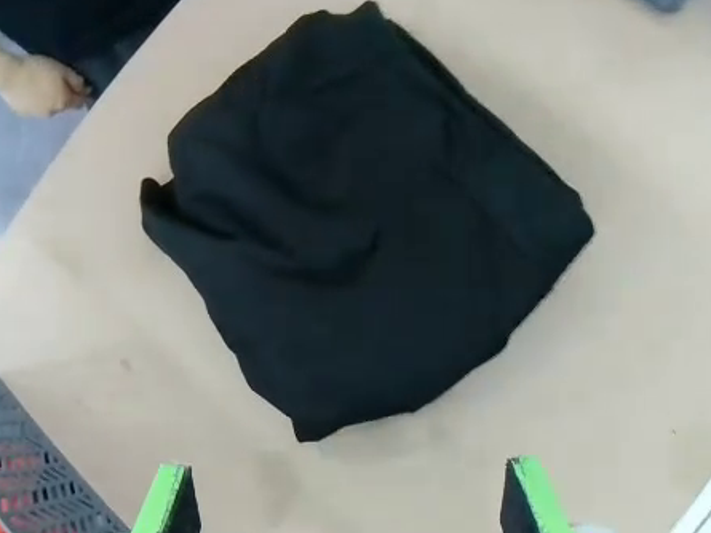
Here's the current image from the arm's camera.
**I'd like the distance from the camera to the spot at pixel (647, 177). Give it in inches. Leave out the unit.**
15.4

**Estimate the distance between the camera and the spot at pixel (226, 177). Give it in inches. Leave out the unit.**
14.5

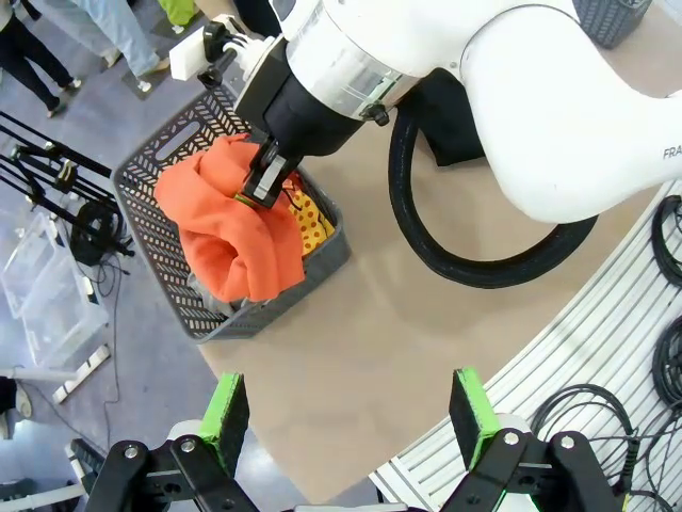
**I'd like the distance from the camera to the spot at pixel (429, 139). Give it in inches. Leave out the unit.**
19.8

**Estimate the distance between the camera and the spot at pixel (48, 457). Give it in inches. Leave out the unit.**
58.9

